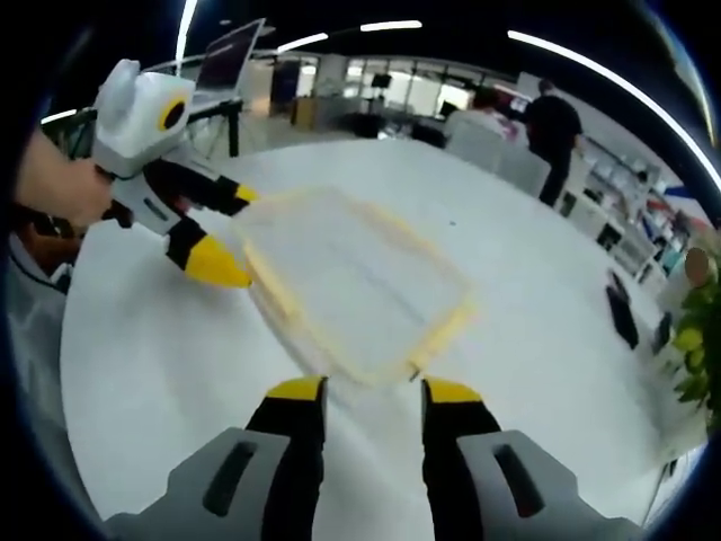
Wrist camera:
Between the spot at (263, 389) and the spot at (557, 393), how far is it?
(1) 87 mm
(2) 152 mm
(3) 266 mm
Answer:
3
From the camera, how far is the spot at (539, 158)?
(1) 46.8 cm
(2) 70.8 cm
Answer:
2
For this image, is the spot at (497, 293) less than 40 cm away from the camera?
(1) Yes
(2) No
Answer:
1
